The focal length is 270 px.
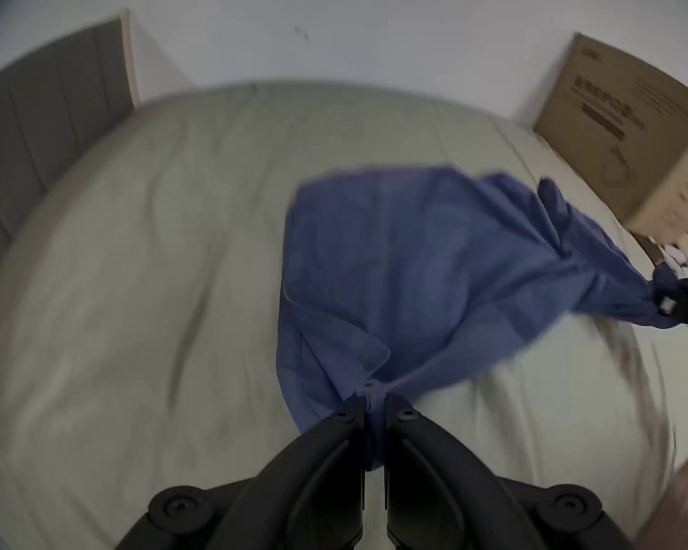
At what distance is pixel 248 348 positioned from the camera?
0.198 m

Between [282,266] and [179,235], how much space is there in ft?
0.424

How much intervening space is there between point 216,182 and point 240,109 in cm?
29.8

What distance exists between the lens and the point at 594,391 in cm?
19.1

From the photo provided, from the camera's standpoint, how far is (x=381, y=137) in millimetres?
442

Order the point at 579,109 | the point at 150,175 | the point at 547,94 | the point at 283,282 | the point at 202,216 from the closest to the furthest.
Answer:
1. the point at 283,282
2. the point at 202,216
3. the point at 150,175
4. the point at 579,109
5. the point at 547,94

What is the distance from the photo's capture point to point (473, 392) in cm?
19.3

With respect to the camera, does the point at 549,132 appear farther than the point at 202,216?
Yes

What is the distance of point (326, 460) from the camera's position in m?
0.064

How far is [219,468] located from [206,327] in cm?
11.2

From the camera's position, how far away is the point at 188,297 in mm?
219

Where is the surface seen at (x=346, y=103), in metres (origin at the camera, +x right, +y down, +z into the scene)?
(-0.003, -0.396, 0.545)

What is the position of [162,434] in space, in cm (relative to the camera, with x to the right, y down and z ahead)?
(-13.9, 11.4, 14.9)

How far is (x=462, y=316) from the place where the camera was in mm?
220

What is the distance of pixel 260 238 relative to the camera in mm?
268

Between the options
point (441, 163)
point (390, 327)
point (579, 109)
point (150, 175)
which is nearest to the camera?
point (390, 327)

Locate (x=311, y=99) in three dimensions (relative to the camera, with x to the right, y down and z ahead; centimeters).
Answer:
(-8.6, -40.8, 54.4)

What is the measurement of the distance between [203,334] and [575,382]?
36.7cm

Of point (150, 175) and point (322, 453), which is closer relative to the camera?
point (322, 453)

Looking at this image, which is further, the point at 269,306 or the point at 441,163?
the point at 441,163

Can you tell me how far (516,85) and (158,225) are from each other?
1.139m

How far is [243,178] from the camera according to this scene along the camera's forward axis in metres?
0.328

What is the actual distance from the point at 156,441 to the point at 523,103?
129.3cm
